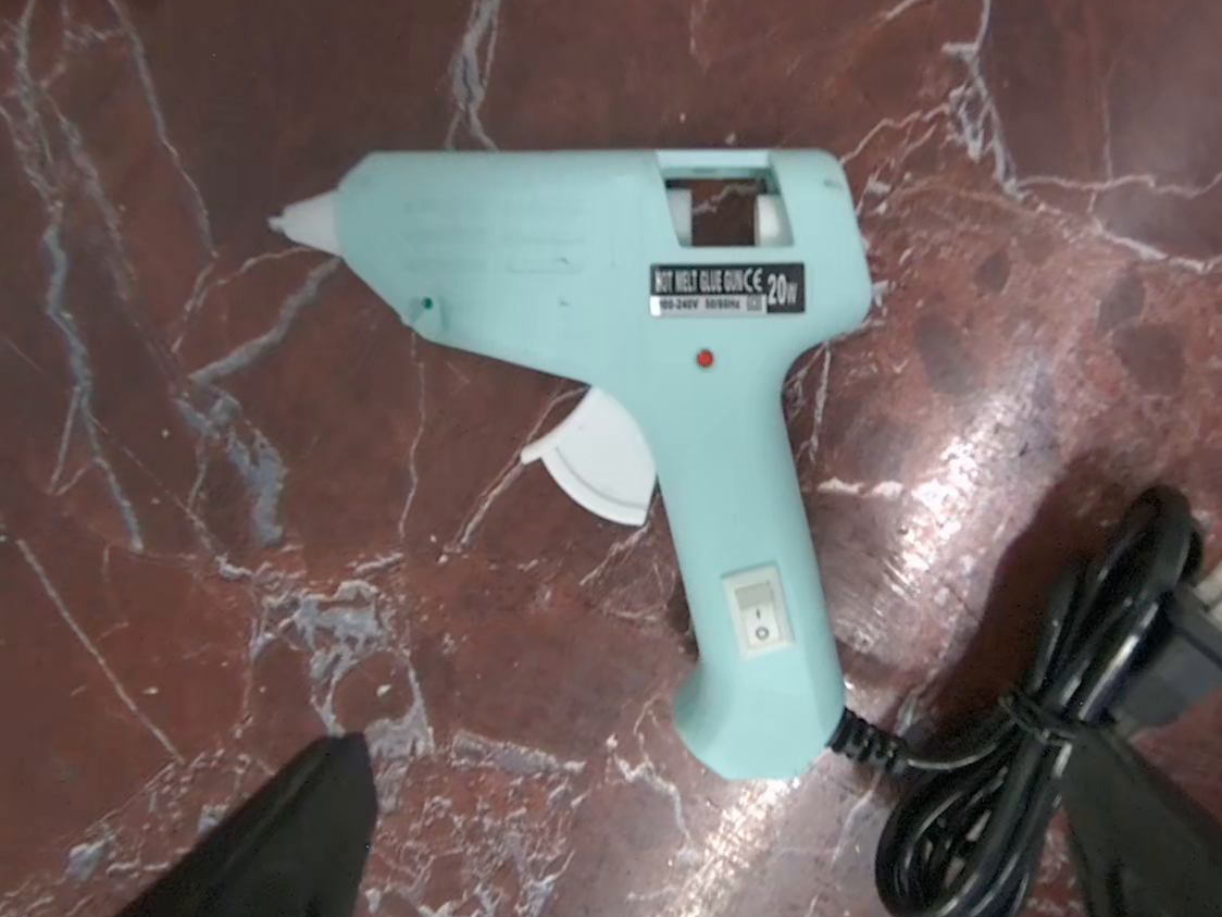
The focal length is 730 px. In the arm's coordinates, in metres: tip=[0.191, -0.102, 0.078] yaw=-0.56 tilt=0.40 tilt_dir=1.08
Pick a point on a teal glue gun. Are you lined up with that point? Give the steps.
Teal glue gun: at (531, 259)
Going straight down, the gripper lands at: (724, 632)
Gap right in the picture ~ -0.035 m
Gap up in the picture ~ 0.065 m
Picture right, in the arm's axes = (cos(yaw), sin(yaw)) = (cos(-0.56), sin(-0.56)) = (0.847, -0.531)
Picture up, in the arm's axes = (-sin(yaw), cos(yaw)) = (0.531, 0.847)
Move = gap right * picture right + gap up * picture up = -0.035 * (0.847, -0.531) + 0.065 * (0.531, 0.847) = (0.005, 0.074) m
Goal = tip + move = (0.191, -0.102) + (0.005, 0.074) = (0.196, -0.028) m
Distance to move = sqrt(0.005**2 + 0.074**2) = 0.074 m
Lined up (within 0.02 m)? 0.074 >= 0.02, so no
